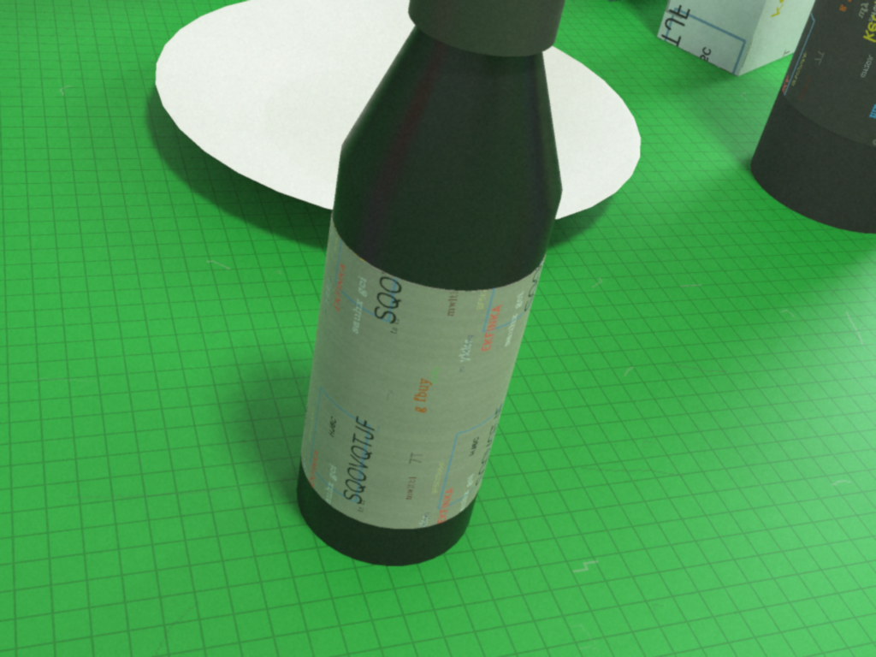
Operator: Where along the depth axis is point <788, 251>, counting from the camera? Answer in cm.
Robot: 44.0 cm
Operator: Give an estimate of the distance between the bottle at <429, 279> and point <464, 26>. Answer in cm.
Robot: 5.2 cm
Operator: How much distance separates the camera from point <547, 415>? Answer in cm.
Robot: 33.5 cm
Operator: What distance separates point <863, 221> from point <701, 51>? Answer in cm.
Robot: 16.8 cm
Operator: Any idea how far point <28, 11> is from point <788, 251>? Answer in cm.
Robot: 35.6 cm
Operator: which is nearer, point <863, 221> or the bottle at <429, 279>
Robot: the bottle at <429, 279>
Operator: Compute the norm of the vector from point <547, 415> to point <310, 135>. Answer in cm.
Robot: 17.2 cm
